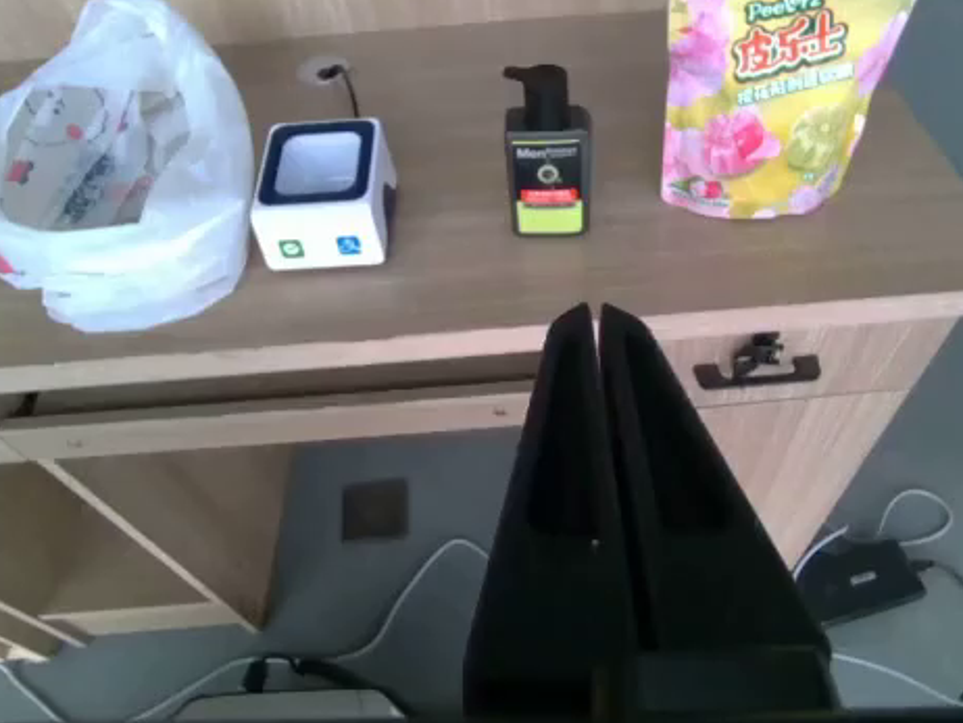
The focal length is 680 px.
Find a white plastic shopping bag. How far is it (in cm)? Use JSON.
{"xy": [105, 159], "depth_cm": 62.7}
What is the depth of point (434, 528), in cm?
115.1
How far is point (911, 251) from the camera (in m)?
0.544
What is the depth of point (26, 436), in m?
0.606
